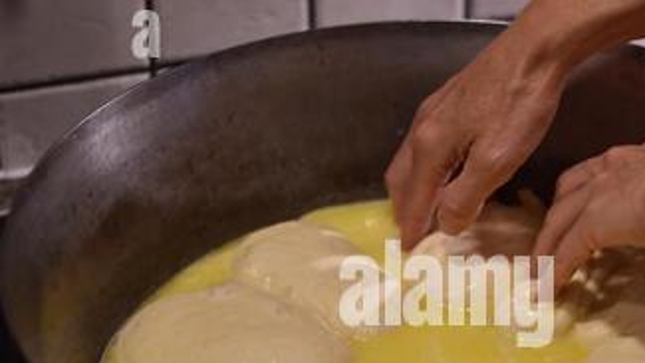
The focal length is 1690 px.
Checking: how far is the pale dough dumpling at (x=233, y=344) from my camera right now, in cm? It's roughly 103.3 cm from the lens.
